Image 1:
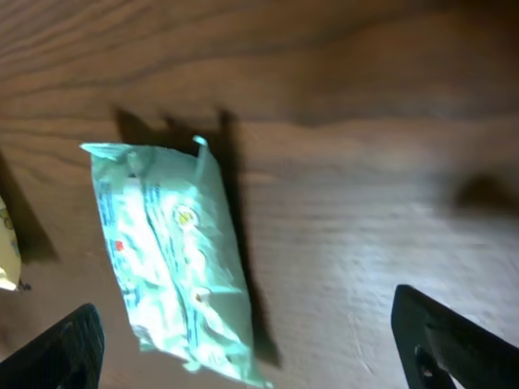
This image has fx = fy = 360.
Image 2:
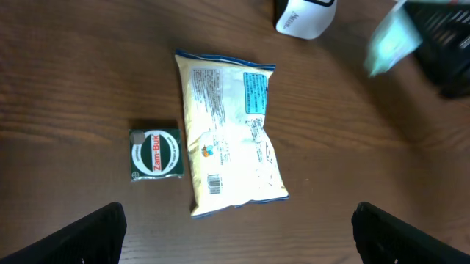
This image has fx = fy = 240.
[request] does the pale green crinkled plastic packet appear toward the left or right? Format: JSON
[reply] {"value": "right"}
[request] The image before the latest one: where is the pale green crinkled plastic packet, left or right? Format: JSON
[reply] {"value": "left"}
